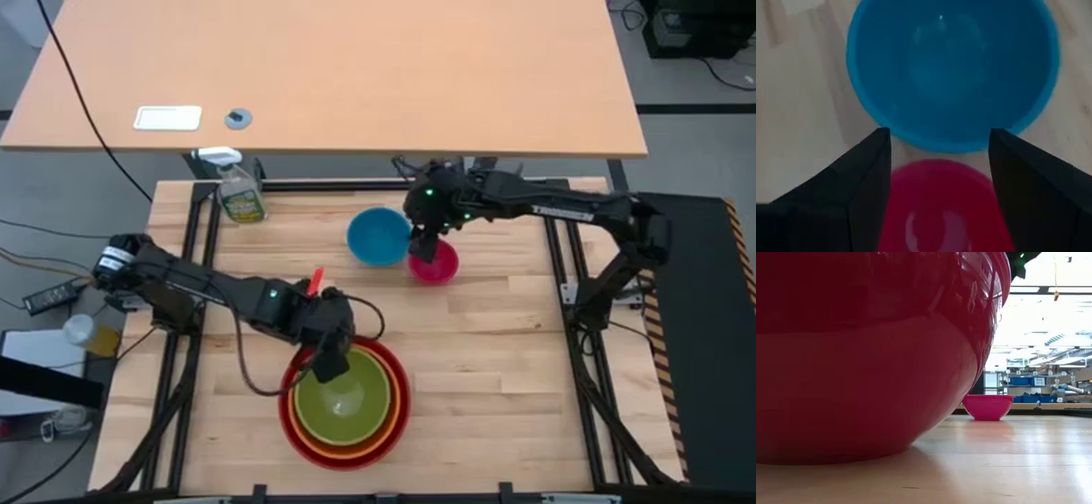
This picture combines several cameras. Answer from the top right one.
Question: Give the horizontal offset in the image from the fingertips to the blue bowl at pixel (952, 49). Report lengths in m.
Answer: 0.031 m to the right.

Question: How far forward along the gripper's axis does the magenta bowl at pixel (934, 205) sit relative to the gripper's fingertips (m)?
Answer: Approximately 0.104 m.

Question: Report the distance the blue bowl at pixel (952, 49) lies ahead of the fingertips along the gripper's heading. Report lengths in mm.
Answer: Approximately 174 mm.

